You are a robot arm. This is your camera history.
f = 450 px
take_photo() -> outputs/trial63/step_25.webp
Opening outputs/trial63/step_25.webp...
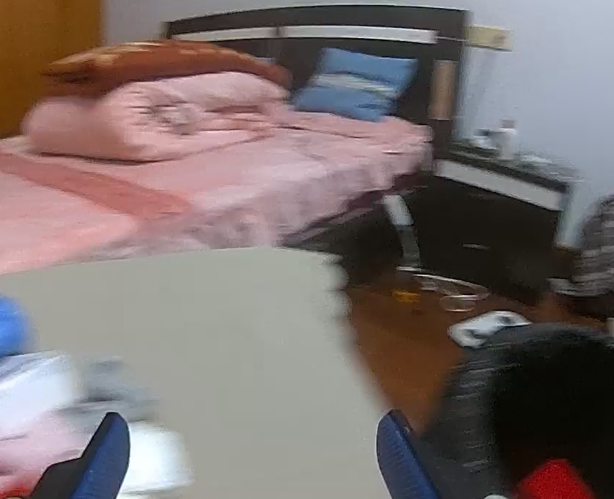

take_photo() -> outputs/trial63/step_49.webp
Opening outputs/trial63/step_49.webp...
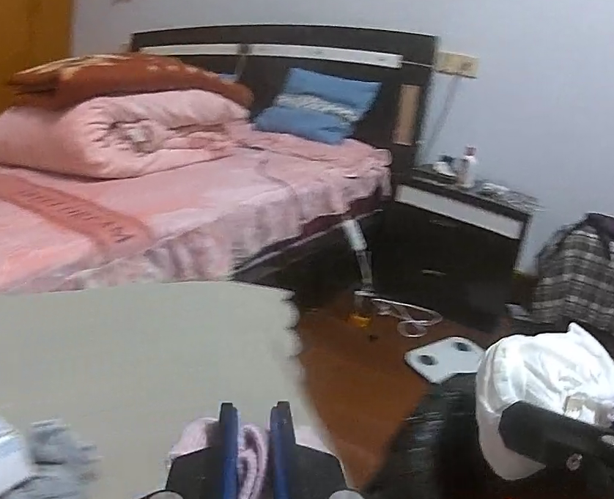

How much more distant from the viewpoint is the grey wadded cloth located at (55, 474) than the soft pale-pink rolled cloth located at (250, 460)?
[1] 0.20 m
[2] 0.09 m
2
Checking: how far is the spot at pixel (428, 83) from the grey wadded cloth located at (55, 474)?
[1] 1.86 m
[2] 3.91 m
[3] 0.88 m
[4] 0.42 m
1
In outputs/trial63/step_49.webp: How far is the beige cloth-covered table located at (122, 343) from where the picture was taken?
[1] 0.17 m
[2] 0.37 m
2
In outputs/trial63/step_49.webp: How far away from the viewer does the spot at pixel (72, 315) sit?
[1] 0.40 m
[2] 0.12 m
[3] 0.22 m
1
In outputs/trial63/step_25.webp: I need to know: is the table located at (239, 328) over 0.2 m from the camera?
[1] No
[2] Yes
2
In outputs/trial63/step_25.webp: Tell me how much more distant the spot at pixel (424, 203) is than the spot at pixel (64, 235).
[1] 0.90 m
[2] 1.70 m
1
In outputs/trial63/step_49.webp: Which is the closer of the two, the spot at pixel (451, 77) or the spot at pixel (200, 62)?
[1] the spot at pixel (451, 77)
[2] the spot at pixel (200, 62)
1
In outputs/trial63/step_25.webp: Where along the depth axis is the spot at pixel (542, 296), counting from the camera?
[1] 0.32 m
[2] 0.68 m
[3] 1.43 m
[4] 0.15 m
3
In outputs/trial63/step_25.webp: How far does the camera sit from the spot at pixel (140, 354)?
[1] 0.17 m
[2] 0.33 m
2
